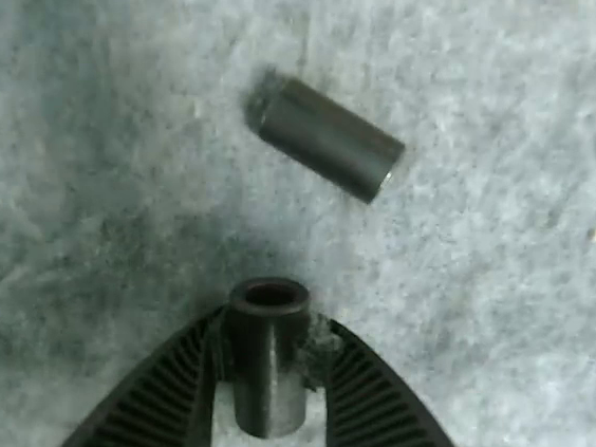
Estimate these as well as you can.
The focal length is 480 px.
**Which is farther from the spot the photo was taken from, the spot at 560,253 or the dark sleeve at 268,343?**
the spot at 560,253

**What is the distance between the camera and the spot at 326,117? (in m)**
about 0.11 m

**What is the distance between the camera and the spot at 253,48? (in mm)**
about 128 mm

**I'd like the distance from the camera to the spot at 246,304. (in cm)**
about 10 cm

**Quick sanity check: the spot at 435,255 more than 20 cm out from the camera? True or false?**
false

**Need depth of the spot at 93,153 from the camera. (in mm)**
about 124 mm

